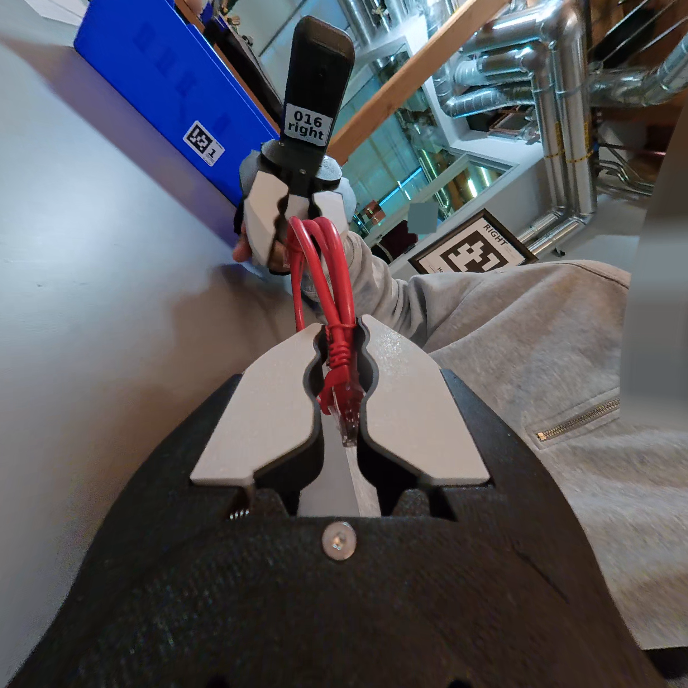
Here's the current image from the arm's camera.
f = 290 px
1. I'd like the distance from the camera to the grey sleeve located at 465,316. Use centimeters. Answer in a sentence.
In camera coordinates, the grey sleeve located at 465,316 has a depth of 41.9 centimeters.
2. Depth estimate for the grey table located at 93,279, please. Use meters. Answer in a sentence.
The distance from the camera to the grey table located at 93,279 is 0.153 meters.
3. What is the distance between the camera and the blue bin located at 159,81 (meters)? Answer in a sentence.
Measured from the camera, the blue bin located at 159,81 is 0.320 meters away.
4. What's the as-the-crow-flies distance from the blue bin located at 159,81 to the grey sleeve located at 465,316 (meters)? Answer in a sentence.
The distance of the blue bin located at 159,81 from the grey sleeve located at 465,316 is about 0.466 meters.
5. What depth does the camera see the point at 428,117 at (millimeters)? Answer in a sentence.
Along the camera's viewing axis, the point at 428,117 is 4492 millimeters out.
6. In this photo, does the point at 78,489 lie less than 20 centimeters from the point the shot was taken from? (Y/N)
Y
